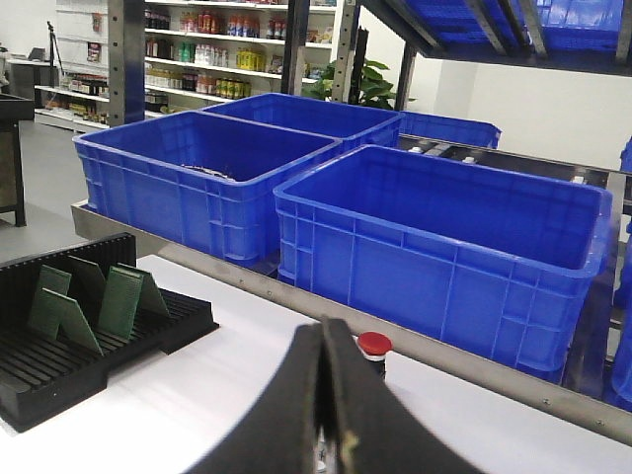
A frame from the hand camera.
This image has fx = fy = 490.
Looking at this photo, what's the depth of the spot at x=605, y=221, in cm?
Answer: About 65.0 centimeters.
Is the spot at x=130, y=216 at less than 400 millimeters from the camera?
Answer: No
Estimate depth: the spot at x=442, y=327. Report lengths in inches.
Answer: 25.0 inches or so.
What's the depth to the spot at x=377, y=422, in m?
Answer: Approximately 0.073 meters.
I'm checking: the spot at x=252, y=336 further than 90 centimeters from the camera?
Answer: No
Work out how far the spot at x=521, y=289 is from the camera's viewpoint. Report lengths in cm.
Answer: Looks like 56.0 centimeters.
